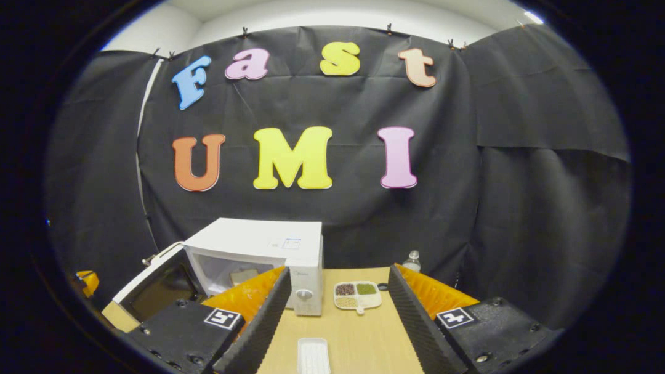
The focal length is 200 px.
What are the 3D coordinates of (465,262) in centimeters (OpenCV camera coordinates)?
(74.9, 47.9, 85.2)

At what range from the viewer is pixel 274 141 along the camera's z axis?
0.83 meters

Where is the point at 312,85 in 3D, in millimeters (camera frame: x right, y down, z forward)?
(-92, -530, 796)

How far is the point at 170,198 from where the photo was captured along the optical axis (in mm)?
765

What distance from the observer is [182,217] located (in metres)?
0.78

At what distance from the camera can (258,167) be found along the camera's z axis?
0.84 metres

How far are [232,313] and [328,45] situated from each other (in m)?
1.11

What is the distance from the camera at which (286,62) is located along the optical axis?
76.0cm

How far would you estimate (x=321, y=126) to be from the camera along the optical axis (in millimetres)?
835

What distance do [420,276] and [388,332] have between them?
49.2 cm

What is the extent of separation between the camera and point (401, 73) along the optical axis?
77.6cm

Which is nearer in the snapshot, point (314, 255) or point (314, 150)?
point (314, 255)

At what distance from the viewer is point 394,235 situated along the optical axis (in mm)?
864

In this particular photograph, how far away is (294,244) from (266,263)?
10.4 centimetres

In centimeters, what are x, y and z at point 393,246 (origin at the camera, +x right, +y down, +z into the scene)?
(28.9, 32.1, 87.1)

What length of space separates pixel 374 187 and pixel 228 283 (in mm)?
720

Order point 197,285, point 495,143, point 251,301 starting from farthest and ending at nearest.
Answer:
point 495,143, point 197,285, point 251,301

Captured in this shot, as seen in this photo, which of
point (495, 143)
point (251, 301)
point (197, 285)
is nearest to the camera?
point (251, 301)

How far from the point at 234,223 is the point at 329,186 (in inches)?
17.14

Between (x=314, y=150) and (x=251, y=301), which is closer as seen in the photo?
(x=251, y=301)

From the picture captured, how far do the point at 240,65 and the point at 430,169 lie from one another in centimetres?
109.7

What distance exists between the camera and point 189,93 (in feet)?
2.32

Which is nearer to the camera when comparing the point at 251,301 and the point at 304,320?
the point at 251,301
